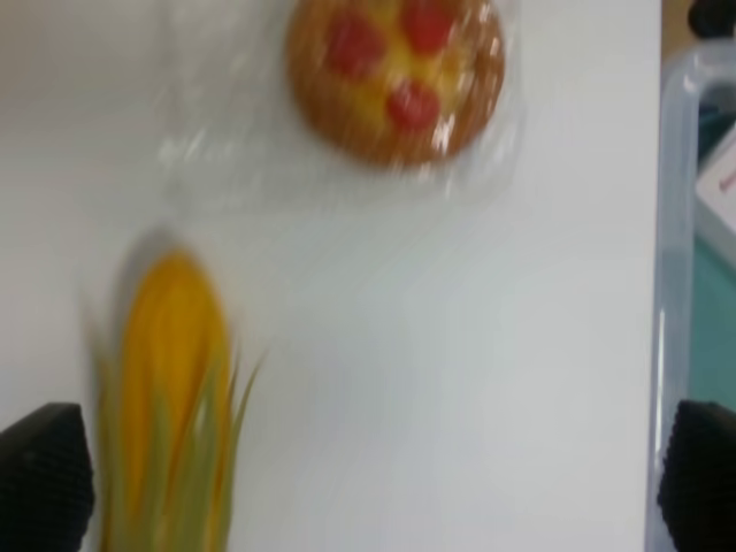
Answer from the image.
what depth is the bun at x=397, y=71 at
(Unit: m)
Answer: 0.234 meters
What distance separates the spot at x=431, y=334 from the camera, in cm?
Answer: 27.1 centimeters
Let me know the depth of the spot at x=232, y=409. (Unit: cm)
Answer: 27.0 centimeters
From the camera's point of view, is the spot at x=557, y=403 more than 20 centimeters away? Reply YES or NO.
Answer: YES
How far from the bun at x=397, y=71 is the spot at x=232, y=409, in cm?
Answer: 14.0 centimeters
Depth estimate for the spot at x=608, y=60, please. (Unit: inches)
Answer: 10.2 inches
